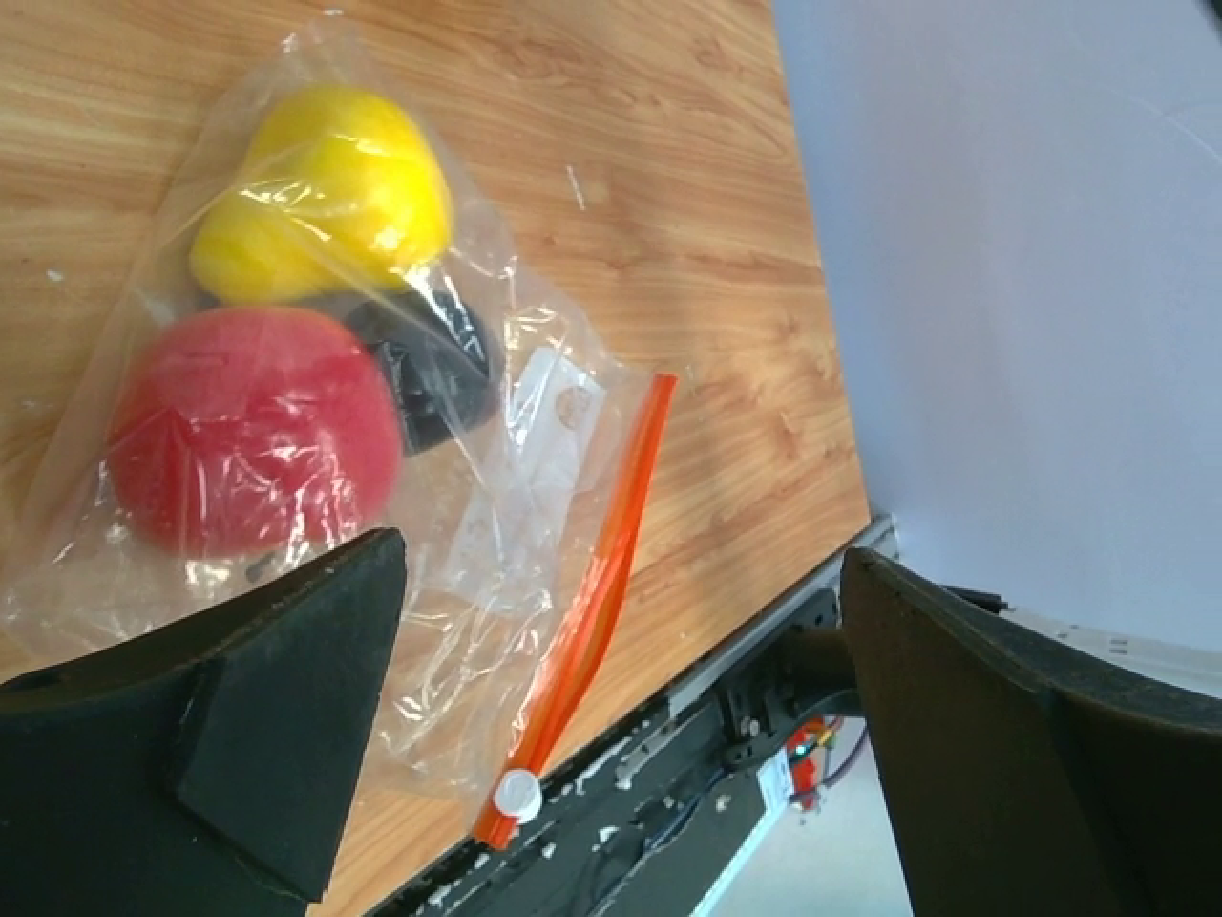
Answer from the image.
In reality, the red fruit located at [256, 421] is 77 mm wide.
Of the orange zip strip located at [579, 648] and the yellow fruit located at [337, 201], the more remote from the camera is the orange zip strip.
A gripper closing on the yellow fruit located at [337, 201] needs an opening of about 70 mm.
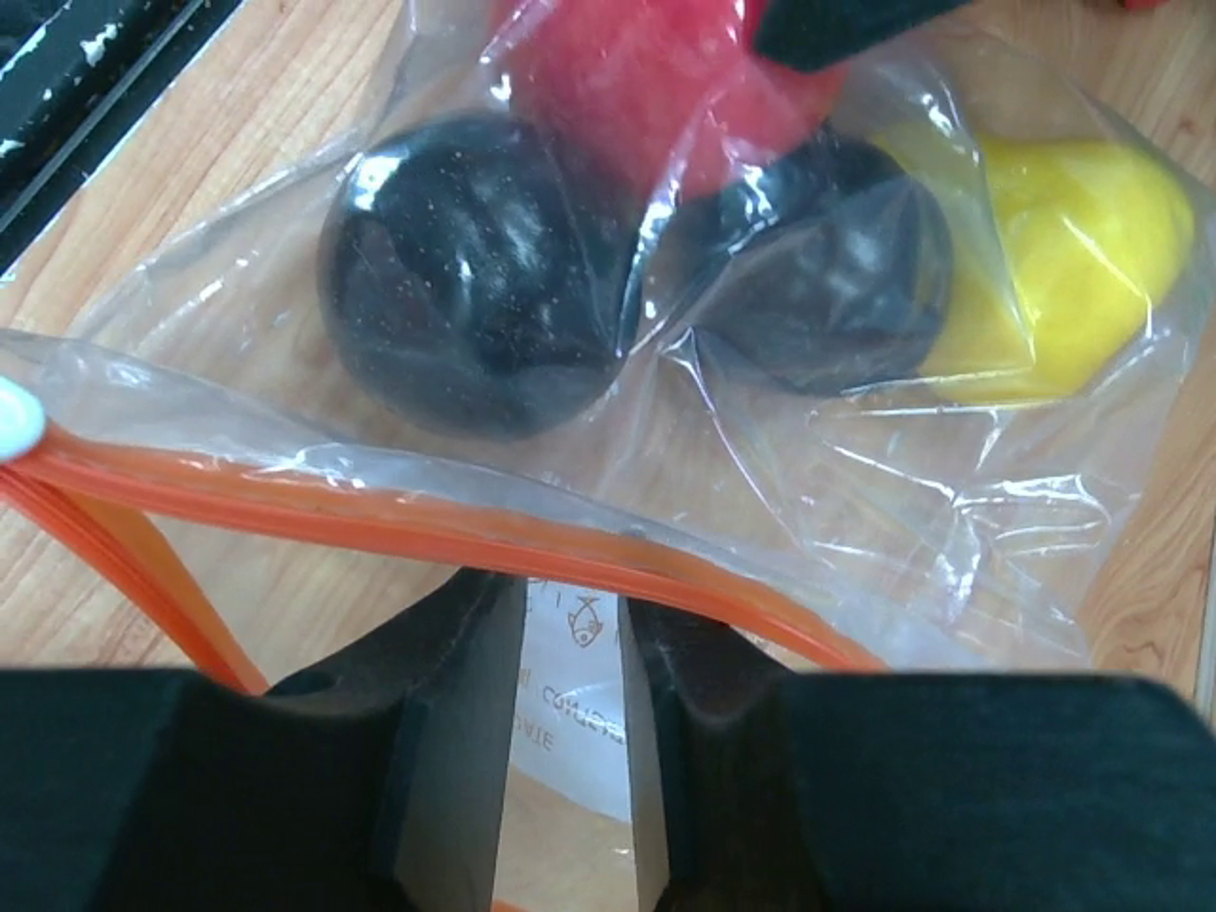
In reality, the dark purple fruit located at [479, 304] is 61 mm wide.
